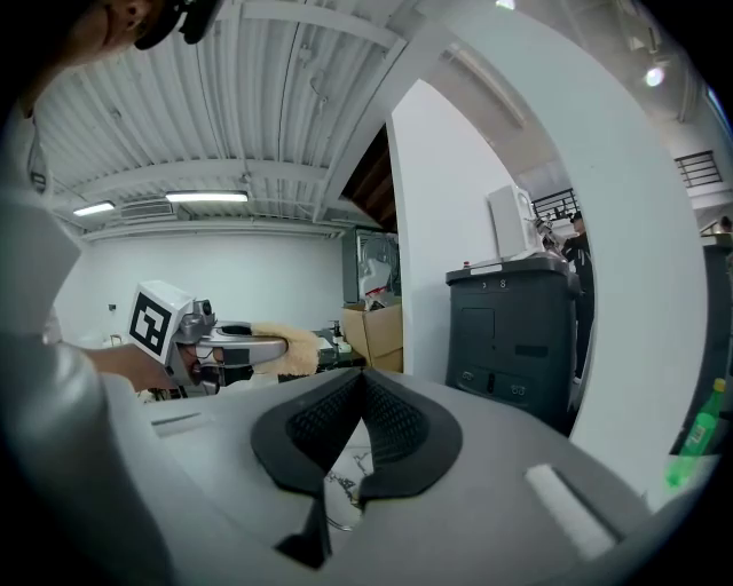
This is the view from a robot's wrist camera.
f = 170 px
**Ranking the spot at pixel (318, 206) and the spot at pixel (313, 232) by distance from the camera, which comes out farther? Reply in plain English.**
Comparing the spot at pixel (313, 232) and the spot at pixel (318, 206), the more distant object is the spot at pixel (313, 232).

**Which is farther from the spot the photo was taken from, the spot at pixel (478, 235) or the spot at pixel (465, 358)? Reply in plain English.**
Of the spot at pixel (478, 235) and the spot at pixel (465, 358), the more remote from the camera is the spot at pixel (478, 235).

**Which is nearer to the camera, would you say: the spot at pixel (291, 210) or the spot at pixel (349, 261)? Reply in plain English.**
Comparing the spot at pixel (291, 210) with the spot at pixel (349, 261), the nearer to the camera is the spot at pixel (349, 261).

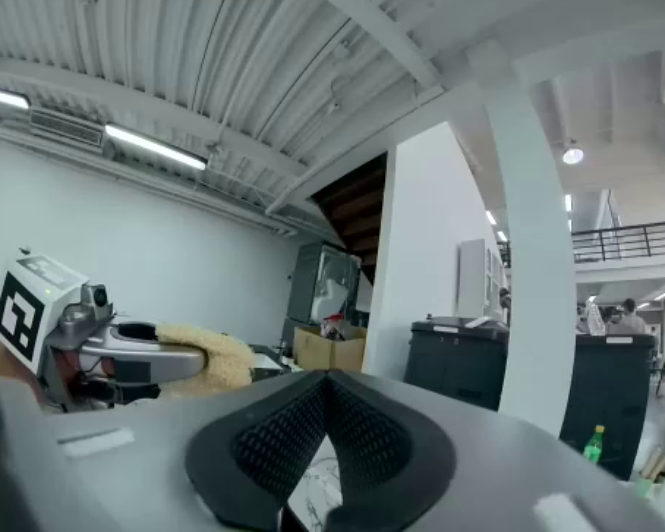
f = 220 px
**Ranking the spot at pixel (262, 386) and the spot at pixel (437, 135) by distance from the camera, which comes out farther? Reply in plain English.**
Comparing the spot at pixel (437, 135) and the spot at pixel (262, 386), the more distant object is the spot at pixel (437, 135).

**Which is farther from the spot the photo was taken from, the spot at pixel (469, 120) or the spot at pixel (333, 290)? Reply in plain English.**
Of the spot at pixel (469, 120) and the spot at pixel (333, 290), the more remote from the camera is the spot at pixel (469, 120).

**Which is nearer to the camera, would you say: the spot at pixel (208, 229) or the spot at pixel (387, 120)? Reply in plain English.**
Comparing the spot at pixel (208, 229) with the spot at pixel (387, 120), the nearer to the camera is the spot at pixel (387, 120).

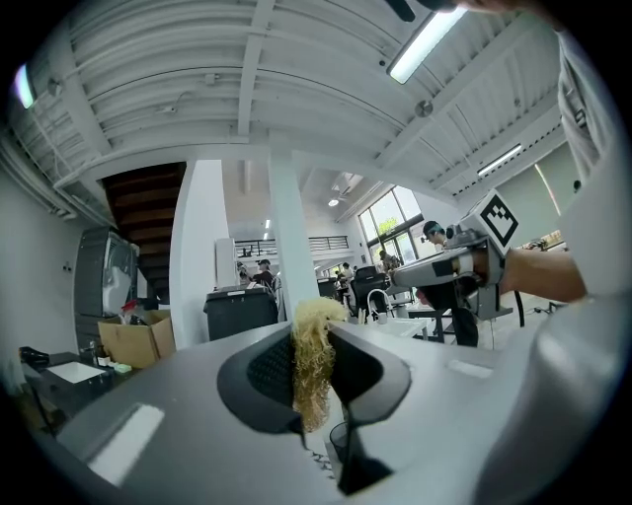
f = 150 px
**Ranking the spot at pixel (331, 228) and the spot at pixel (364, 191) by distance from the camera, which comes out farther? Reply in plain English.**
Comparing the spot at pixel (364, 191) and the spot at pixel (331, 228), the more distant object is the spot at pixel (331, 228).

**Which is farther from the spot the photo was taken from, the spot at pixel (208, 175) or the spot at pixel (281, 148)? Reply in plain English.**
Of the spot at pixel (208, 175) and the spot at pixel (281, 148), the more remote from the camera is the spot at pixel (208, 175).

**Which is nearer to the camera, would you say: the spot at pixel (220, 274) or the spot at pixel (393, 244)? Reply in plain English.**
Comparing the spot at pixel (220, 274) with the spot at pixel (393, 244), the nearer to the camera is the spot at pixel (220, 274).

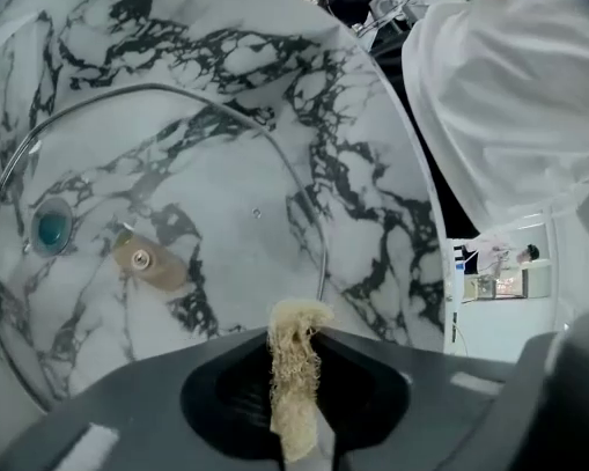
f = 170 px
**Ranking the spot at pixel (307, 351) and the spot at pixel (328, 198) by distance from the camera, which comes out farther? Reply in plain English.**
Comparing the spot at pixel (328, 198) and the spot at pixel (307, 351), the more distant object is the spot at pixel (328, 198).

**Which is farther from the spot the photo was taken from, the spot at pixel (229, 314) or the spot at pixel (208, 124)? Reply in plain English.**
Of the spot at pixel (229, 314) and the spot at pixel (208, 124), the more remote from the camera is the spot at pixel (208, 124).

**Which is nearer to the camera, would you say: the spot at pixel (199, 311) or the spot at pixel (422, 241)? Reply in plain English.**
Comparing the spot at pixel (199, 311) with the spot at pixel (422, 241), the nearer to the camera is the spot at pixel (422, 241).

